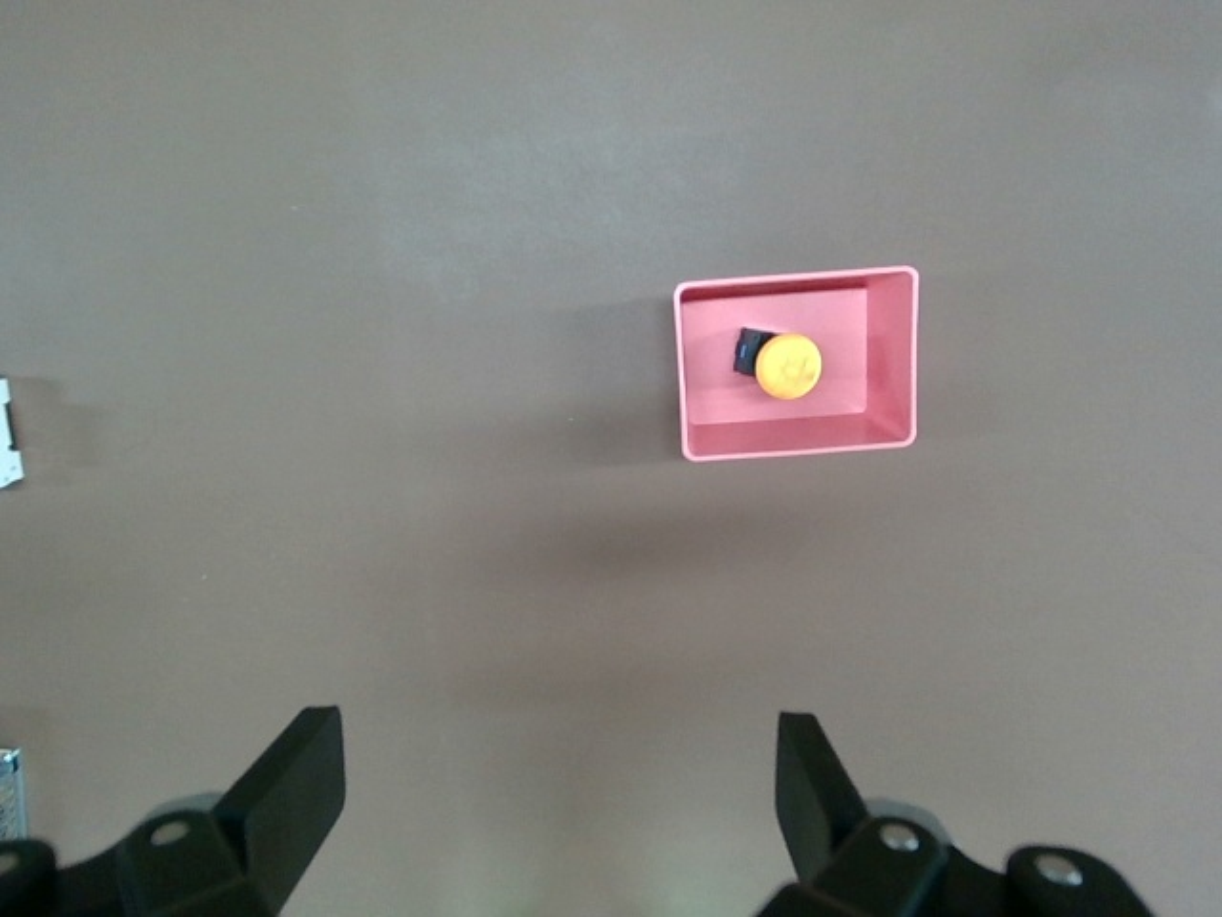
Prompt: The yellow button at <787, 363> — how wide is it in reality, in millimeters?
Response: 39

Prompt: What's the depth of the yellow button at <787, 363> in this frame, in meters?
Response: 0.432

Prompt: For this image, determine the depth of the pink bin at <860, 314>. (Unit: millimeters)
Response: 504

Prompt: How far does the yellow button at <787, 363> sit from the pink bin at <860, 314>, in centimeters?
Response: 10.8

